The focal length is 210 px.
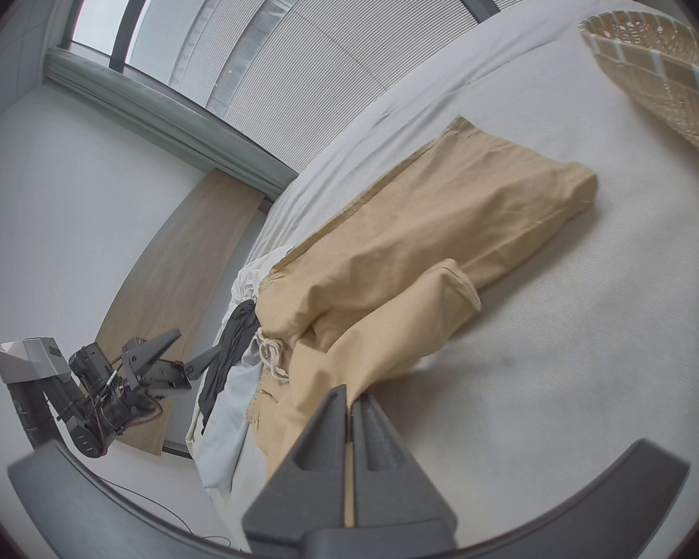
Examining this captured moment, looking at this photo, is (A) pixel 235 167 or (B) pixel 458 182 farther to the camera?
(A) pixel 235 167

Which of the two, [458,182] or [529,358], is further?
[458,182]

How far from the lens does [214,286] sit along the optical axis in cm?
91.5

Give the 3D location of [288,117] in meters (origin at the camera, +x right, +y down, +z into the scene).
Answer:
(-0.344, -0.909, 0.994)

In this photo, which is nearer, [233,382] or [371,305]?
[371,305]

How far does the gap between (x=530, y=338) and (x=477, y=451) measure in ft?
0.247

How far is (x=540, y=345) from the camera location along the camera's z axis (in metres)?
0.096

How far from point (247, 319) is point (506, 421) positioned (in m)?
0.495

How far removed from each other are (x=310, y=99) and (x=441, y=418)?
1334 millimetres

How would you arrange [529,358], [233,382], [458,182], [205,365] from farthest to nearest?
[233,382], [205,365], [458,182], [529,358]

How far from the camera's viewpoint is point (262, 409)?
26.9cm

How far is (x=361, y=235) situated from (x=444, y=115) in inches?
9.94

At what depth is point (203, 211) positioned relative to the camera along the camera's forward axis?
0.999m

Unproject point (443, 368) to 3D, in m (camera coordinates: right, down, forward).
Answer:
(0.067, 0.064, 0.139)

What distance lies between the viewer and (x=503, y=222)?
11.8 cm

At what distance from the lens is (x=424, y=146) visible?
271 mm

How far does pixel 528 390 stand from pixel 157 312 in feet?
3.611

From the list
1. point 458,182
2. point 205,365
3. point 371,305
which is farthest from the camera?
point 205,365

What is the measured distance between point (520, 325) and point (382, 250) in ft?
0.337

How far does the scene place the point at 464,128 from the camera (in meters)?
0.220

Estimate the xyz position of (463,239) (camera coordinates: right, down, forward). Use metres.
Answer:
(0.071, -0.025, 0.123)

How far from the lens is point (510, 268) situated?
4.92 inches

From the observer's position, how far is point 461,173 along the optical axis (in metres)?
0.191
